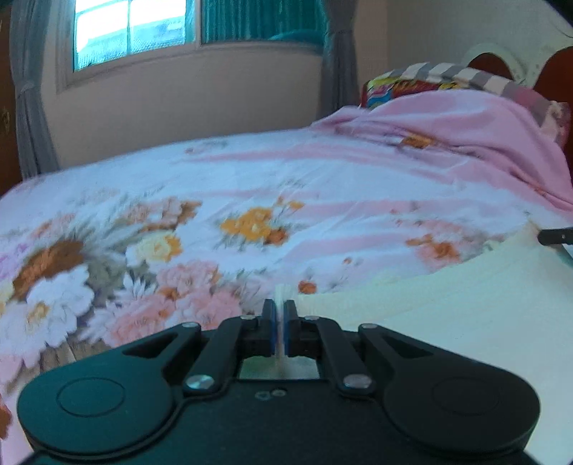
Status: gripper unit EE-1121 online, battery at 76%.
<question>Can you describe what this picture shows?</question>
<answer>A black gripper is over a pale cream cloth on a bed with a flower-patterned sheet, with a window and grey curtains behind.</answer>
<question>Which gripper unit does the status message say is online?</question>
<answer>Unit EE-1121</answer>
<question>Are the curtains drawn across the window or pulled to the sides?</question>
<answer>The curtains are pulled to the sides of the window.</answer>
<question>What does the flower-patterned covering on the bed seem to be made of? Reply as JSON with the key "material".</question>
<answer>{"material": "fabric"}</answer>
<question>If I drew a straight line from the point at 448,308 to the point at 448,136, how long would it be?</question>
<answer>49.9 centimetres</answer>
